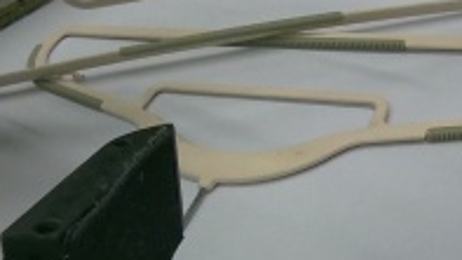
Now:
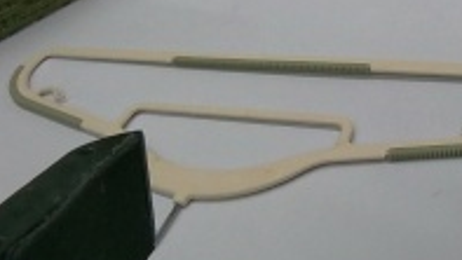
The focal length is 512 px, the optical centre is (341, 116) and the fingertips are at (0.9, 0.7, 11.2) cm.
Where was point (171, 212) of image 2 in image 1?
[197, 197]
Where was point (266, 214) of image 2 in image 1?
[296, 198]
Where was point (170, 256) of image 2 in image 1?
[197, 244]
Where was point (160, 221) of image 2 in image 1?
[186, 206]
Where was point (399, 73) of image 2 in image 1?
[438, 49]
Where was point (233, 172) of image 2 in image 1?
[261, 155]
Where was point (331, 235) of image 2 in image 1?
[368, 222]
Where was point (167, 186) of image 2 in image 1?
[192, 170]
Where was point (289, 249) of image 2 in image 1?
[323, 237]
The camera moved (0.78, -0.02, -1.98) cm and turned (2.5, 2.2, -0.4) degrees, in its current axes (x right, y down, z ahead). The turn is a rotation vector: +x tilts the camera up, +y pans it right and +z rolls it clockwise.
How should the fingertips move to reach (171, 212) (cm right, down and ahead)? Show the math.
In image 1: (197, 197)
Lens distortion: small
Without the rotation = (197, 197) rotated by (-2.5, -2.2, 0.4) degrees = (174, 220)
Shift in y = 220 - 212 = 8 px, too small to triangulate
Depth ~ 26.1 cm
Right of the camera = (x - centre x) * depth / focal length = (171 - 341) * 26.1 / 512 = -8.7 cm
Down from the camera = (y - centre y) * depth / focal length = (212 - 116) * 26.1 / 512 = 4.9 cm
From the fingertips = (right, down, depth) - fingertips = (-8.7, 4.9, 26.1) - (0.9, 0.7, 11.2) = (-9.6, 4.2, 14.9) cm
Would the fingertips close on that exact spot? no
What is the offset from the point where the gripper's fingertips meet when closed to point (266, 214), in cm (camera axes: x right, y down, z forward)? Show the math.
In image 1: (296, 198)
Lens distortion: small
Without the rotation = (296, 198) rotated by (-2.5, -2.2, 0.4) degrees = (275, 221)
Shift in x = 275 - 266 = 9 px, too small to triangulate
Depth ~ 25.3 cm
Right of the camera = (x - centre x) * depth / focal length = (266 - 341) * 25.3 / 512 = -3.7 cm
Down from the camera = (y - centre y) * depth / focal length = (214 - 116) * 25.3 / 512 = 4.8 cm
From the fingertips = (right, down, depth) - fingertips = (-3.7, 4.8, 25.3) - (0.9, 0.7, 11.2) = (-4.6, 4.1, 14.1) cm
Would the fingertips close on that exact spot? no
